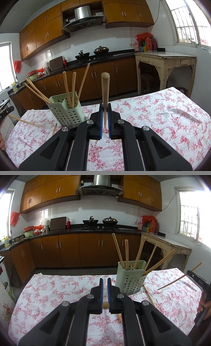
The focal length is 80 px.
Input: Please report how much more distance separates the camera from the red bottle near 68,223 than from the spot at pixel 38,243. (Unit: meters) Number only.
Output: 0.40
Input: Range to the spot at pixel 53,293, in meters? Number only.
Output: 0.30
Input: How far away does the spot at pixel 157,287 sit from the point where this was shot, in meters? Number only.
Output: 0.38
